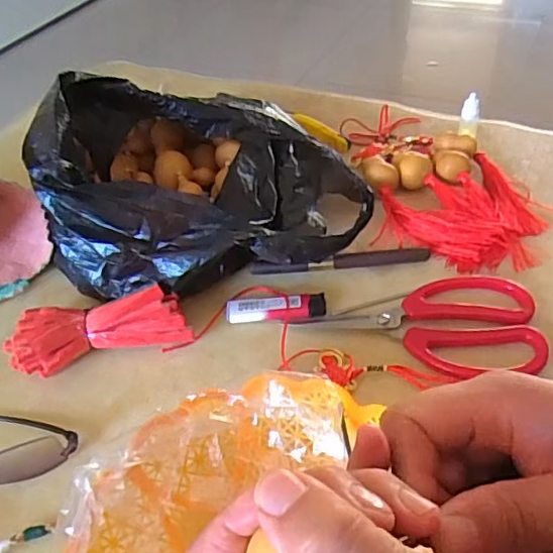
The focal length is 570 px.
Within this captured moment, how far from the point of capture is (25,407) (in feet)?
1.399

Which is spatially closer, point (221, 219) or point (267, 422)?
point (267, 422)

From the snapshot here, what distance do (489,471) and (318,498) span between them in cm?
10.1

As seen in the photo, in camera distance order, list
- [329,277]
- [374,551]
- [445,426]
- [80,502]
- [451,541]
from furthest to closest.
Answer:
1. [329,277]
2. [80,502]
3. [445,426]
4. [451,541]
5. [374,551]

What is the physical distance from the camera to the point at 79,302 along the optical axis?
1.617 feet

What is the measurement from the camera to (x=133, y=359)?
17.56 inches

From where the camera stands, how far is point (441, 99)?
165.0 cm

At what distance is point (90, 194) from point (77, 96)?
0.395ft

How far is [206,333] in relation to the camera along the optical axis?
45.8cm

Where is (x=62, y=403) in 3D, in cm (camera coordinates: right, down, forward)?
(-16.2, 9.6, 42.9)

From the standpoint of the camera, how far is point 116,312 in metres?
0.442

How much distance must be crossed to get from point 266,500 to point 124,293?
0.326 m

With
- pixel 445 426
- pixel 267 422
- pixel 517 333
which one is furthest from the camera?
pixel 517 333

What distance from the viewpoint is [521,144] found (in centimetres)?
60.9

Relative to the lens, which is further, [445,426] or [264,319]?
[264,319]

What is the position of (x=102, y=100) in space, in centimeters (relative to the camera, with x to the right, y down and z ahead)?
(-15.6, -15.8, 50.9)

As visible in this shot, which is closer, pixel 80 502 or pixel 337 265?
pixel 80 502

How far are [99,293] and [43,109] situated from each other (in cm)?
15.3

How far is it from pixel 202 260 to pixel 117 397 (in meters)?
0.121

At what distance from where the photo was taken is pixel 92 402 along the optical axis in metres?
0.428

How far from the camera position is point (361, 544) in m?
0.144

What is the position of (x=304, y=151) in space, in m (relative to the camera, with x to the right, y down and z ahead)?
(0.027, -0.123, 0.562)

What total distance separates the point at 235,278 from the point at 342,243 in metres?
0.100
